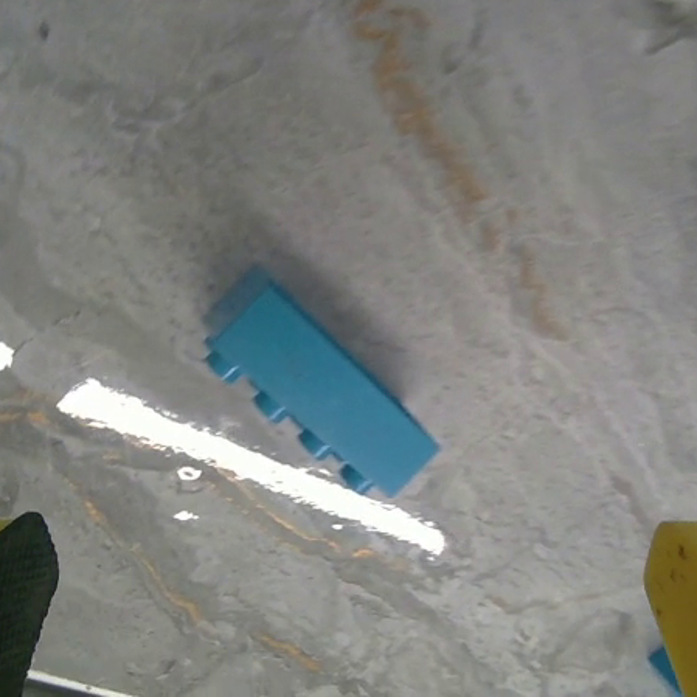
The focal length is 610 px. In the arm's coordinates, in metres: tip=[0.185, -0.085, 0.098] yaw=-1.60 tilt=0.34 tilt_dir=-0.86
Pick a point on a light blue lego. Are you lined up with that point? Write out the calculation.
Light blue lego: at (320, 385)
Where the gripper would land: (283, 418)
Error right in the picture ≈ 0.010 m
Error up in the picture ≈ 0.007 m
Picture right, in the arm's axes = (cos(yaw), sin(yaw)) = (cos(-1.60), sin(-1.60)) = (-0.029, -1.000)
Picture up, in the arm's axes = (-sin(yaw), cos(yaw)) = (1.000, -0.029)
Move = error right × picture right + error up × picture up = 0.010 × (-0.029, -1.000) + 0.007 × (1.000, -0.029) = (0.007, -0.010) m
Target = tip + move = (0.185, -0.085) + (0.007, -0.010) = (0.192, -0.095) m
Distance to move = √(0.007² + (-0.010)²) = 0.012 m
Lined up (within 0.02 m)? 0.012 < 0.02, so yes
